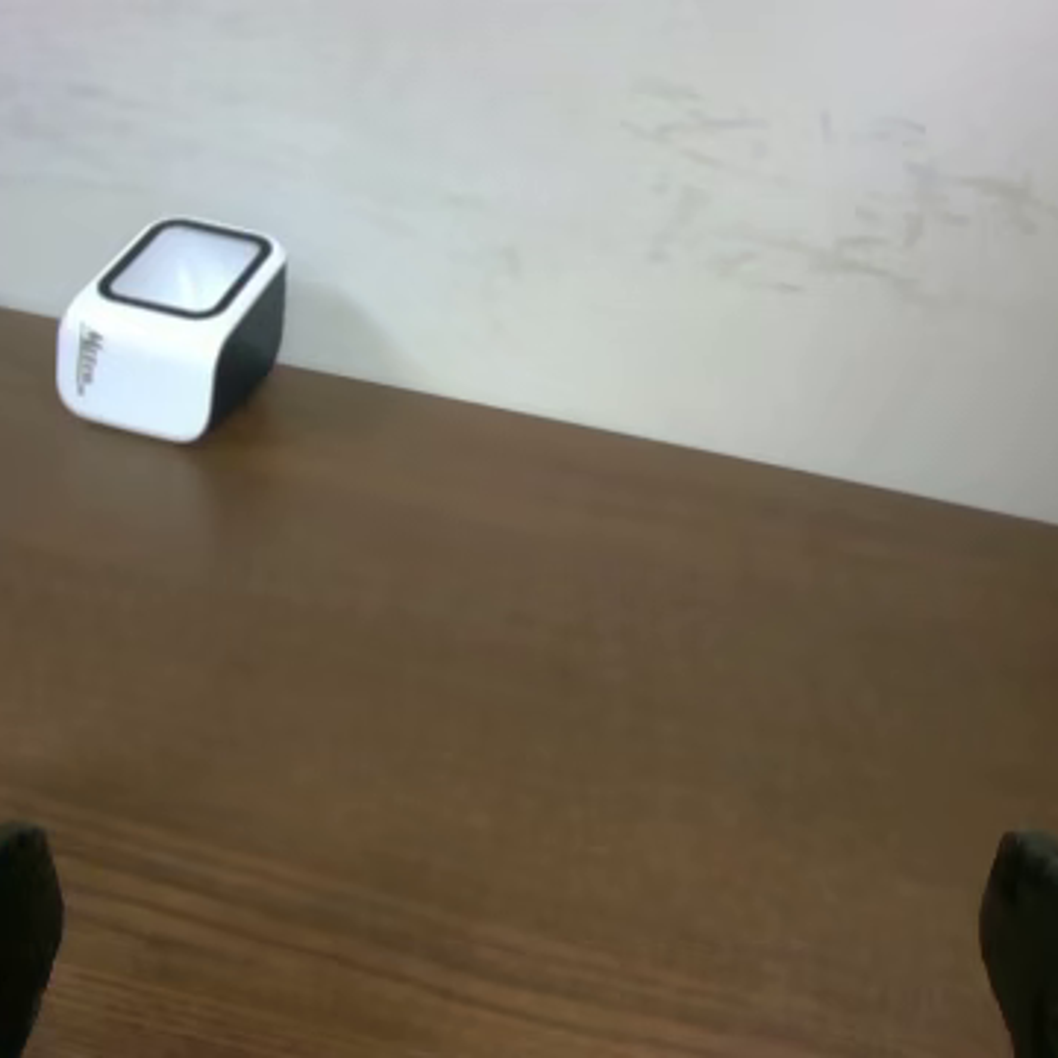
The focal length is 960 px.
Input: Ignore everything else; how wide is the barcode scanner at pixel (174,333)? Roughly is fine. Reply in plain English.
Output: To grasp the barcode scanner at pixel (174,333), the gripper must open about 12 cm.
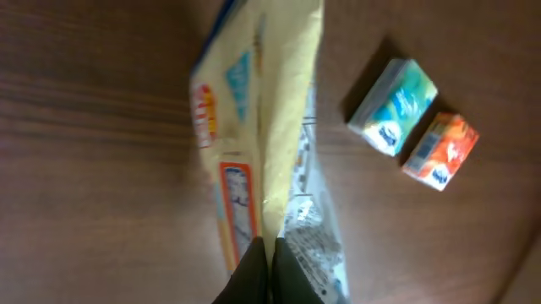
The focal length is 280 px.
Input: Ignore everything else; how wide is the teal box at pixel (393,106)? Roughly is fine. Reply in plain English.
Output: To grasp the teal box at pixel (393,106), the gripper must open about 5 cm.
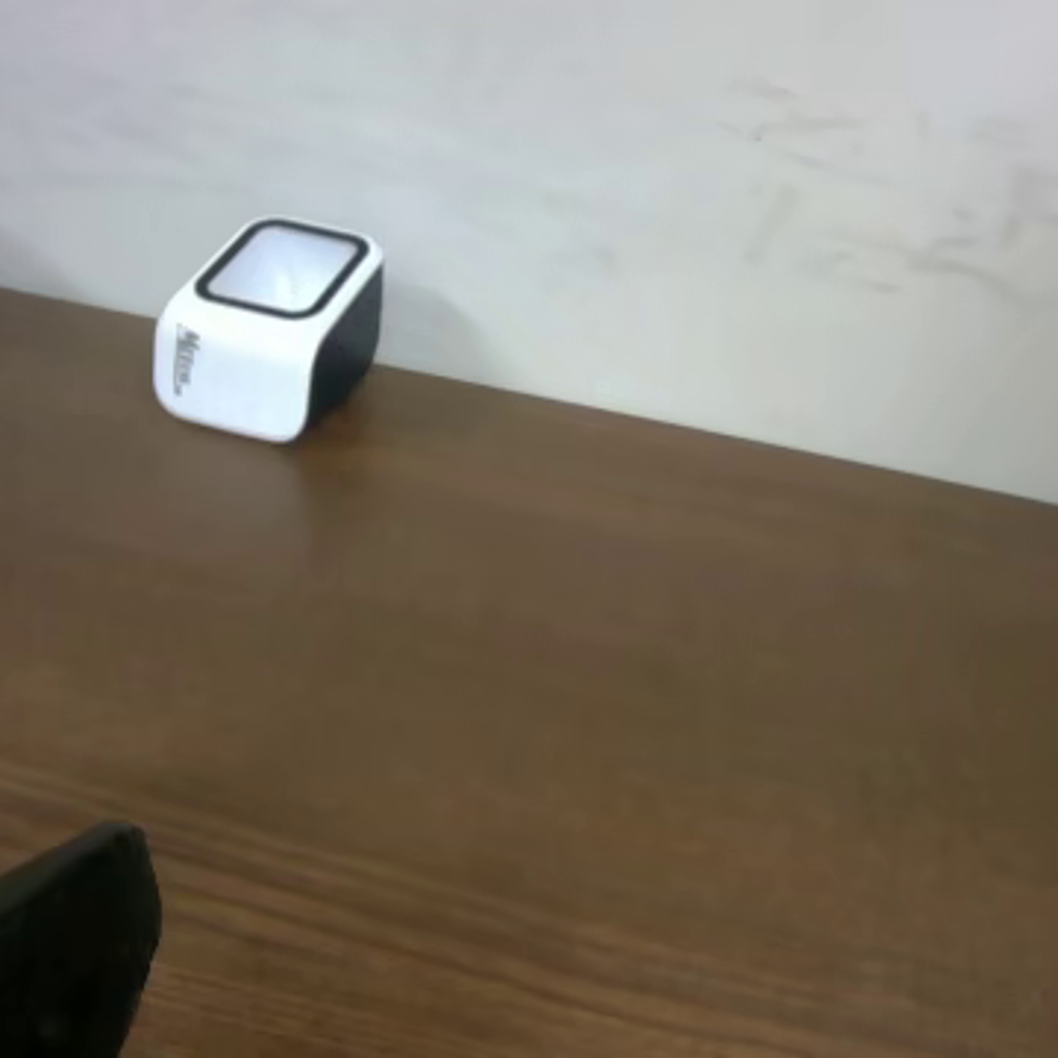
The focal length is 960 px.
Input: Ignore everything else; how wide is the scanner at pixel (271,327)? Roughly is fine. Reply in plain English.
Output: To grasp the scanner at pixel (271,327), the gripper must open about 11 cm.
